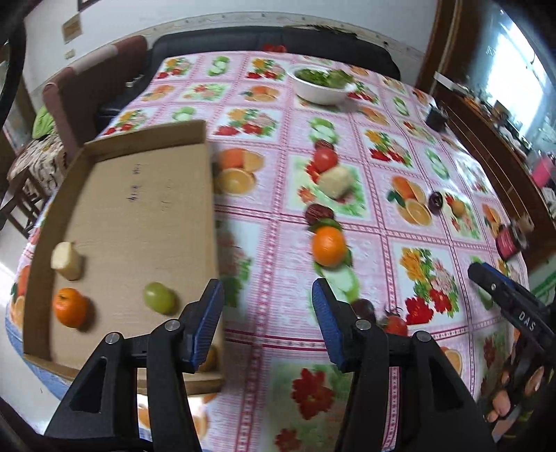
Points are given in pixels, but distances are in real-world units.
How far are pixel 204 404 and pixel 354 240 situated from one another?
204 millimetres

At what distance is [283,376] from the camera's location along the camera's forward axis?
13.5 centimetres

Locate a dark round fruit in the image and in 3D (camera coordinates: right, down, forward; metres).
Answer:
(315, 213), at (0.047, -0.015, 0.206)

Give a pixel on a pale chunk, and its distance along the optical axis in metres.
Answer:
(336, 181), 0.224 metres

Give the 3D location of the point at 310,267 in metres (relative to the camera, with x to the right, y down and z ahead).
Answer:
(0.039, 0.036, 0.191)

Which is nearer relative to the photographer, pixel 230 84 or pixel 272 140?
pixel 272 140

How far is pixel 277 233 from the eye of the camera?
209 mm

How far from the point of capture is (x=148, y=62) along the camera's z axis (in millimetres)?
1068

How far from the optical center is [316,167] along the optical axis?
10.06 inches

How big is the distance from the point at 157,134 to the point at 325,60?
1.652 ft

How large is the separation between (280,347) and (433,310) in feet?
0.538

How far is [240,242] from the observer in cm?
20.1

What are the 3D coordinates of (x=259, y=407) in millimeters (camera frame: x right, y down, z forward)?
(-6, 132, 117)

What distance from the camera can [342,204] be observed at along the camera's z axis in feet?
0.773

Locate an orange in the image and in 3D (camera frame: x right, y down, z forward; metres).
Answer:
(328, 246), at (0.051, 0.015, 0.172)

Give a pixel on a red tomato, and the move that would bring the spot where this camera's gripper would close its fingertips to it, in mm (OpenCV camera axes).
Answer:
(326, 159), offset (71, -118, 113)

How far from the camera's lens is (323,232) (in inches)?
7.05

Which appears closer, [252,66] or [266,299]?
[266,299]

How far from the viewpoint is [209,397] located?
118 millimetres

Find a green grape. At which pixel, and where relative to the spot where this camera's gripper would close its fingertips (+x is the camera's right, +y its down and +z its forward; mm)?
(159, 297), offset (-81, 17, 11)

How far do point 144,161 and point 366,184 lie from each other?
0.301 metres

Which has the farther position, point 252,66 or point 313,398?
point 252,66
